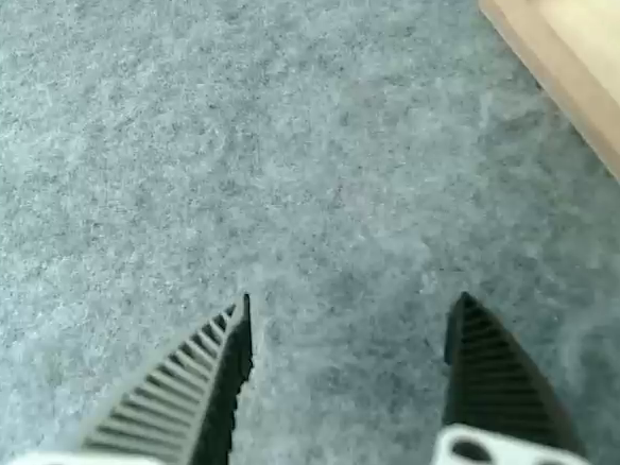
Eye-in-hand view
Q1. Tell me the distance between the camera and pixel column 464, row 278.
A1. 13 cm

Q2. distance from camera to pixel column 427, row 365?
A2. 13 cm

Q3. distance camera pixel column 95, row 346
A3. 14 cm

Q4. Next, the distance between pixel column 427, row 365 and pixel column 360, row 224.
A4. 4 cm

Q5. From the camera, how far is pixel column 603, row 296?
A5. 13 cm

